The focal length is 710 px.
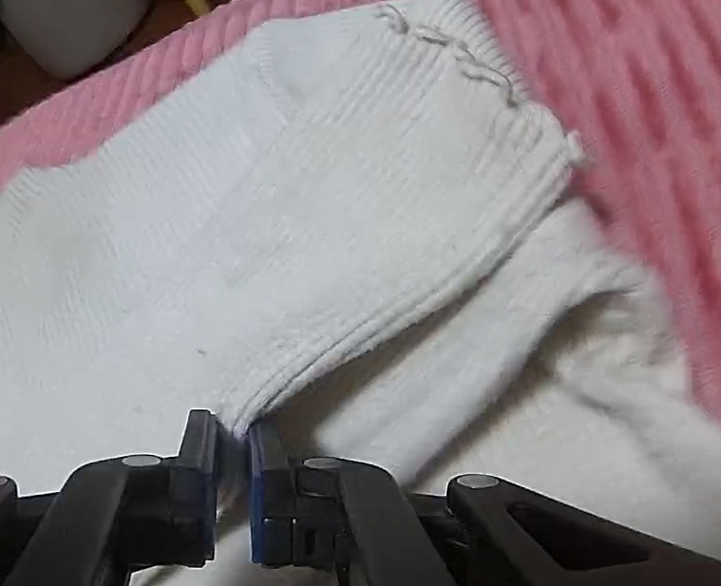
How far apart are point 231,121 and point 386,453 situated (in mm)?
143

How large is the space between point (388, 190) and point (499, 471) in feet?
0.24

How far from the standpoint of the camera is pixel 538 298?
0.14m

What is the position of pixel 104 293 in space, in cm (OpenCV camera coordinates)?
(-9.1, 0.0, 24.1)

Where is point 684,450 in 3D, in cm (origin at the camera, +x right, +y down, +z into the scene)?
(6.4, 3.0, 12.6)

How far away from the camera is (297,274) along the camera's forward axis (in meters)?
0.18

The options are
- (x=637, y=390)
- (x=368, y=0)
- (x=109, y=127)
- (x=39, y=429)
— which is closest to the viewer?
(x=637, y=390)

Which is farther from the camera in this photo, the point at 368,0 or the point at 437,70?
the point at 368,0

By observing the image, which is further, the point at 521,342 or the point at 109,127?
the point at 109,127

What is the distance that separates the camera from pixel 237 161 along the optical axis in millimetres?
233

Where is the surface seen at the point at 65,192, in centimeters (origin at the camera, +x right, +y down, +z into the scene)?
(-12.3, -4.2, 27.7)

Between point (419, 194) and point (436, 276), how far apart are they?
0.03 metres

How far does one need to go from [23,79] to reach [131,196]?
1.94 meters

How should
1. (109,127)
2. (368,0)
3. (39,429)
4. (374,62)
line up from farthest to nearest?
(109,127) > (368,0) > (39,429) > (374,62)

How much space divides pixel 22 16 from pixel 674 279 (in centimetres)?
166.1

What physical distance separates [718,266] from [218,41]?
0.24m

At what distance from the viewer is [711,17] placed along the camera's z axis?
0.574 ft

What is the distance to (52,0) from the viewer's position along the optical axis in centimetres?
141.5

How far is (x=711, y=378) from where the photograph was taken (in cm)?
13.9

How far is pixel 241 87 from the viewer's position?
0.24 metres

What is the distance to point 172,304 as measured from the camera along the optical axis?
20.5 cm

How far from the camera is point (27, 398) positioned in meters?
0.23

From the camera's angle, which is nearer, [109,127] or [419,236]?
[419,236]
